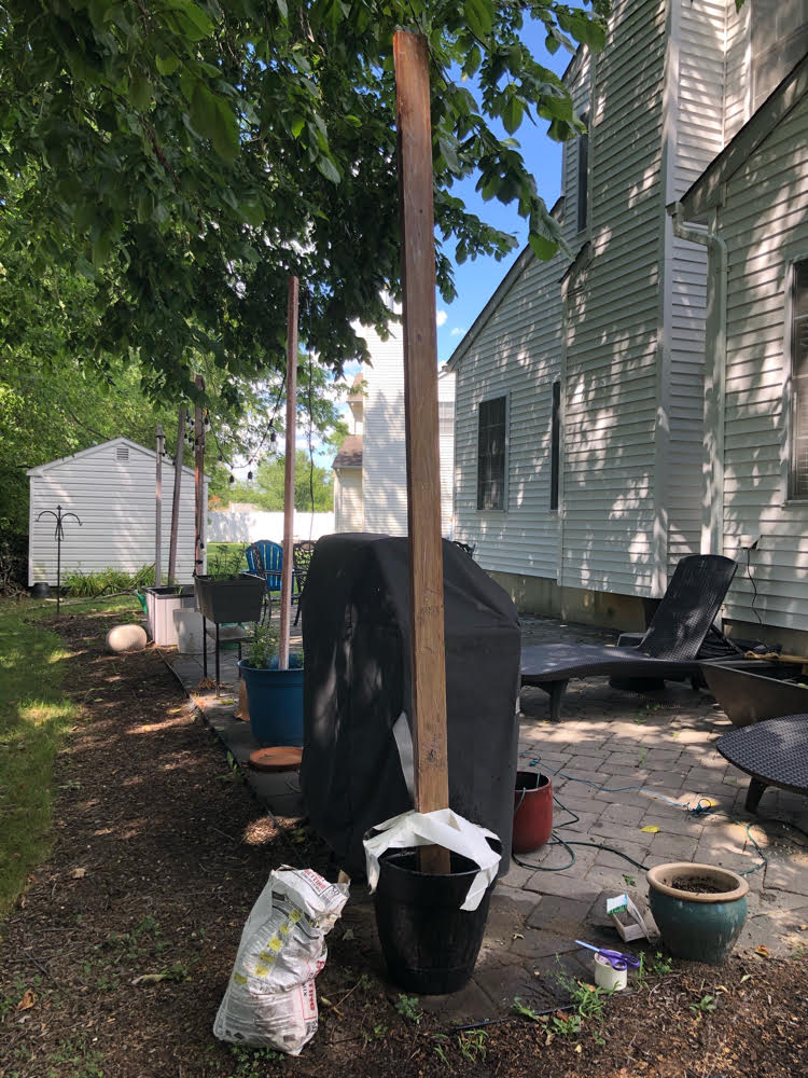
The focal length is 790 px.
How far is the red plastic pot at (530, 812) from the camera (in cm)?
350.8
